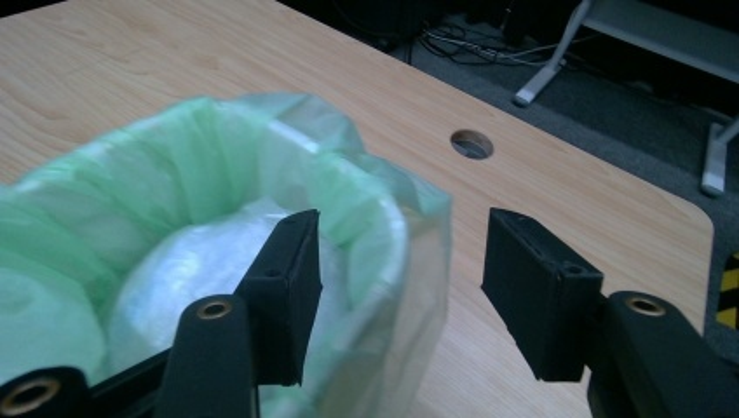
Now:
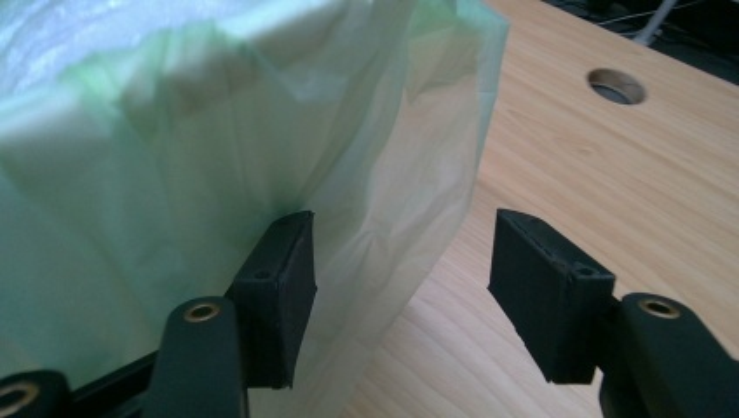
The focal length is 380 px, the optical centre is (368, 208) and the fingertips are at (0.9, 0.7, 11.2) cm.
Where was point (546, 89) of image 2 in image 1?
[417, 150]
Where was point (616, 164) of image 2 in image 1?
[463, 209]
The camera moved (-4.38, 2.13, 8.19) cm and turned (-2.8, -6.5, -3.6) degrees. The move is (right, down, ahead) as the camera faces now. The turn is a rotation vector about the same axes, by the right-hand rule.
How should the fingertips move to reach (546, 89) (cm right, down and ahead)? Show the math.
Match in image 1: (417, 150)
Lens distortion: small
Corrected for the turn = (417, 150) rotated by (2.8, 6.5, 3.6) degrees = (467, 134)
Shift in x = 467 − 546 = -79 px
Pixels from centre = 467 − 368 = 99 px
Depth = (focal length × move right − pixels from centre × move ahead) / shift = (380 × (-4.38) − 99 × 8.19) / (-79) = (-1664.4 − 810.81) / (-79) = -2475.21 / (-79) = 31.3 cm
Right of the camera = (x − centre x) × depth / focal length = (546 − 368) × 31.3 / 380 = 14.7 cm
Down from the camera = (y − centre y) × depth / focal length = (89 − 208) × 31.3 / 380 = -9.8 cm
From the fingertips = (right, down, depth) − fingertips = (14.7, -9.8, 31.3) − (0.9, 0.7, 11.2) = (13.8, -10.5, 20.1) cm
Would closing now pinch that exact spot? no
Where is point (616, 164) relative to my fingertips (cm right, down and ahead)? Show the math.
Match in image 1: (463, 209)
Lens distortion: small
Corrected for the turn = (463, 209) rotated by (2.8, 6.5, 3.6) degrees = (511, 198)
Shift in x = 511 − 616 = -105 px
Pixels from centre = 511 − 368 = 143 px
Depth = (focal length × move right − pixels from centre × move ahead) / shift = (380 × (-4.38) − 143 × 8.19) / (-105) = (-1664.4 − 1171.17) / (-105) = -2835.57 / (-105) = 27.0 cm
Right of the camera = (x − centre x) × depth / focal length = (616 − 368) × 27.0 / 380 = 17.6 cm
Down from the camera = (y − centre y) × depth / focal length = (164 − 208) × 27.0 / 380 = -3.1 cm
From the fingertips = (right, down, depth) − fingertips = (17.6, -3.1, 27.0) − (0.9, 0.7, 11.2) = (16.7, -3.8, 15.8) cm
Would closing now pinch that exact spot? no
